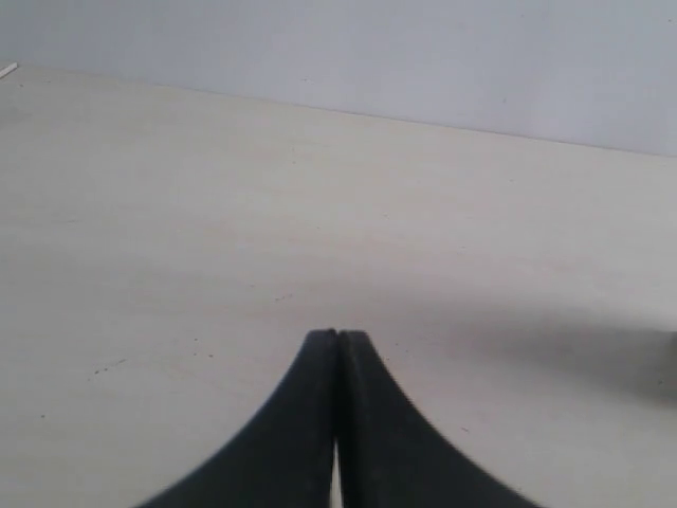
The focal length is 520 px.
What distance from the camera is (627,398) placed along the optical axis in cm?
34.9

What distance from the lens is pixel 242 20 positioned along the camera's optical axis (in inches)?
23.64

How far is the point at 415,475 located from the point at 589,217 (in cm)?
53.5

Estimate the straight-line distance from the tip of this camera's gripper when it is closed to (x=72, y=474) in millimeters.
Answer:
212

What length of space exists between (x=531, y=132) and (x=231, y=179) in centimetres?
40.8

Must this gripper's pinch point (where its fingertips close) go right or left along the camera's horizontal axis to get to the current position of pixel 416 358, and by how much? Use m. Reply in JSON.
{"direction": "right", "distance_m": 0.052}

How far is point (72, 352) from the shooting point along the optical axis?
31.7cm

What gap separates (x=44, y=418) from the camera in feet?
0.924

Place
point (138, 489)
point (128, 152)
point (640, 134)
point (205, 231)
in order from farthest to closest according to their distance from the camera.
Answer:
point (640, 134) > point (128, 152) > point (205, 231) > point (138, 489)

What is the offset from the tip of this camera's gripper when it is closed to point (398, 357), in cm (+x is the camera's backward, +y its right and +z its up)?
(-22.9, 3.9, -5.3)

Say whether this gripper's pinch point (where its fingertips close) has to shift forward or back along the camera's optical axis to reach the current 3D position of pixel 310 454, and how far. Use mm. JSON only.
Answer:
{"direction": "back", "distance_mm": 50}

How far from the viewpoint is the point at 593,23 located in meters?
0.595

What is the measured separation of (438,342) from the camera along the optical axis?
0.366 metres

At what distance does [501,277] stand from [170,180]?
1.007 ft

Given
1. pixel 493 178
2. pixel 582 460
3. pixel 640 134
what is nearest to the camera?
pixel 582 460

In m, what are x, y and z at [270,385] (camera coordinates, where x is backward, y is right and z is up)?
(-0.317, -0.040, -0.094)

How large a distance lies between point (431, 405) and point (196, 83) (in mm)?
495

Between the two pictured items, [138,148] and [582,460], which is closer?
[582,460]

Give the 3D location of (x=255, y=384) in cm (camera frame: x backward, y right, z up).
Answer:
(-31.6, -4.9, -9.3)

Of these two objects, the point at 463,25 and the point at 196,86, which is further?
the point at 196,86

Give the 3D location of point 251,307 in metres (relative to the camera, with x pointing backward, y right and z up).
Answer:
(-0.367, -0.060, -0.054)

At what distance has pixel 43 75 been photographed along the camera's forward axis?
62.3 centimetres

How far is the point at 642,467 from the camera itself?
0.308m

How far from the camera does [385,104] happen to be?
66.1 centimetres

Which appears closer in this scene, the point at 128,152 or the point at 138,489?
the point at 138,489

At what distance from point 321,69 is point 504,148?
0.802ft

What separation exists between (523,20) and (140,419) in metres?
0.559
